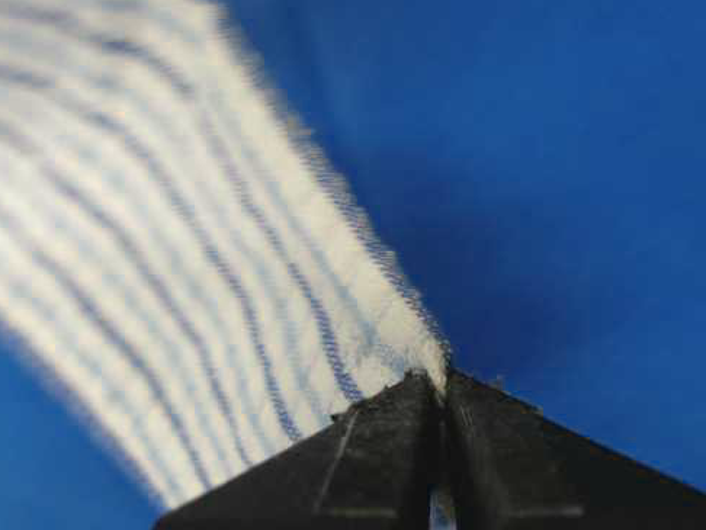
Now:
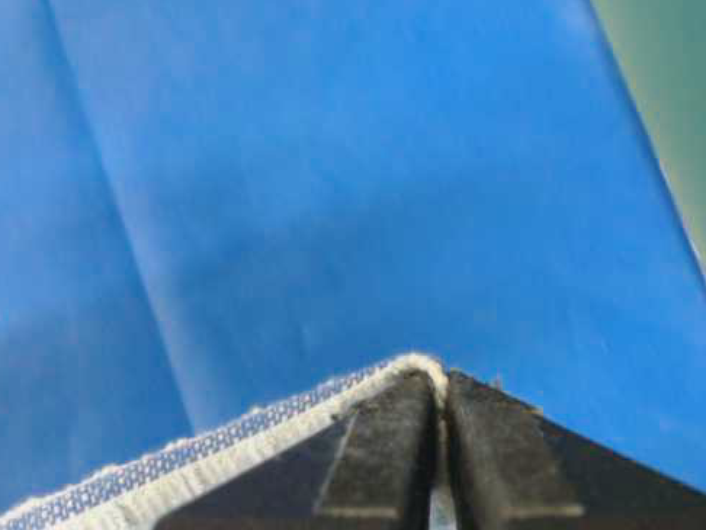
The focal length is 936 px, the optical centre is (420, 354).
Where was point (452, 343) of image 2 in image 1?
[620, 266]
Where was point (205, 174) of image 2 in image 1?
[415, 129]
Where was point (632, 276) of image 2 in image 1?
out of view
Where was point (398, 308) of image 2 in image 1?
[575, 237]
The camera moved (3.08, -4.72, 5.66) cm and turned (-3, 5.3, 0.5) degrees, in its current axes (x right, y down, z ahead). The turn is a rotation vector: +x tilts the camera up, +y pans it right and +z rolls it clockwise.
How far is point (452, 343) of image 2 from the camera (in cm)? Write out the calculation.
Same point in image 1: (620, 266)
Lens distortion: small
With the camera's turn undone = (620, 266) rotated by (3, -5.3, -0.5) degrees = (531, 217)
Shift in y = 217 - 343 = -126 px
Pixels from centre = 217 - 354 = -137 px
Depth = (focal length · move down - pixels from centre · move ahead) / shift = (936 · (-4.72) - (-137) · 5.66) / (-126) = (-4417.92 - (-775.42)) / (-126) = -3642.5 / (-126) = 28.9 cm
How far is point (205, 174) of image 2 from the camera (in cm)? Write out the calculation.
Same point in image 1: (415, 129)
Lens distortion: small
With the camera's turn undone = (415, 129) rotated by (3, -5.3, -0.5) degrees = (325, 76)
Shift in x = 325 - 205 = 120 px
Pixels from centre = 325 - 420 = -95 px
Depth = (focal length · move right - pixels from centre · move ahead) / shift = (936 · 3.08 - (-95) · 5.66) / 120 = (2882.88 - (-537.7)) / 120 = 3420.58 / 120 = 28.5 cm
